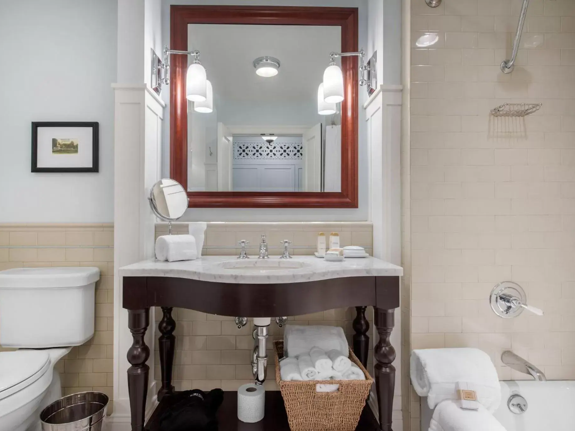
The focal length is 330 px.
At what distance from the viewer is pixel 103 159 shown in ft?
5.93

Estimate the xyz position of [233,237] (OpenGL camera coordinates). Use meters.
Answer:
(-0.29, -0.12, -1.74)

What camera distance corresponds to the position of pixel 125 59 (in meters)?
1.57

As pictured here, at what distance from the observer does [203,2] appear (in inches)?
72.7

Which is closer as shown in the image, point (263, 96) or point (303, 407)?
point (303, 407)

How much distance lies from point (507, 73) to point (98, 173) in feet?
7.16

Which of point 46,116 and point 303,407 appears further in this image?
point 46,116

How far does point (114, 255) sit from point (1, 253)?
0.75 m

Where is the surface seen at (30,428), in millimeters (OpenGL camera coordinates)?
(-1227, -1020, -1511)

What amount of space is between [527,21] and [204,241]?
1934 mm

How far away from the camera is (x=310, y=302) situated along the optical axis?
120 centimetres

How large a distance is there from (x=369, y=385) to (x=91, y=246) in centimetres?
157

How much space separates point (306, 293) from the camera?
1.20m

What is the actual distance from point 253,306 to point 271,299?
0.07 metres

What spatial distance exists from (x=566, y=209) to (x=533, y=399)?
888mm

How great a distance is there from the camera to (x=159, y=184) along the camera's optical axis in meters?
1.60

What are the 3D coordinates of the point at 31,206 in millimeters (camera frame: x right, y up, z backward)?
(-1434, 50, -1773)

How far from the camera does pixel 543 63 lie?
1607mm

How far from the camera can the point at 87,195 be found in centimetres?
180

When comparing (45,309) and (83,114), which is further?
(83,114)

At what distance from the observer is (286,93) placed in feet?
6.06
